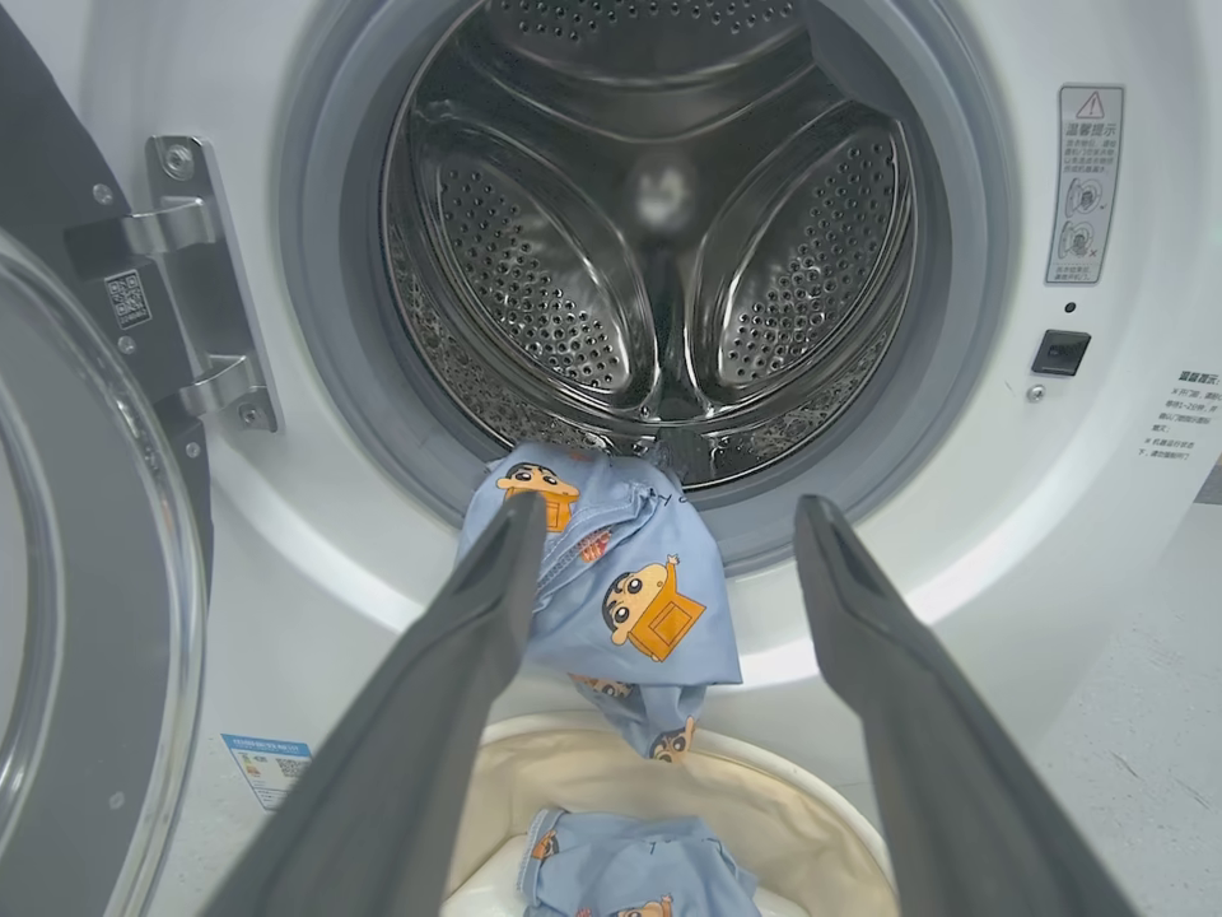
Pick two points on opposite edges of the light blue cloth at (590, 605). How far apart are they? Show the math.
Actual size ≈ 12.3 cm
Edge pixels: (541, 665), (683, 494)
Size in the image = √((683 - 541)² + (665 - 494)²) = 222 px
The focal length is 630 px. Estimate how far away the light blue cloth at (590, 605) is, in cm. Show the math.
Depth = focal length · actual size / size in the image = 630 · 12.3 / 222 = 34.9 cm
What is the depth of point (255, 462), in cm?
33.3
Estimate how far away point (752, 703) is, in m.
0.404
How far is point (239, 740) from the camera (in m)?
0.429
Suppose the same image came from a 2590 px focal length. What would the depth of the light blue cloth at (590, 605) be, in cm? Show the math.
Depth = focal length · actual size / size in the image = 2590 · 12.3 / 222 = 143.5 cm
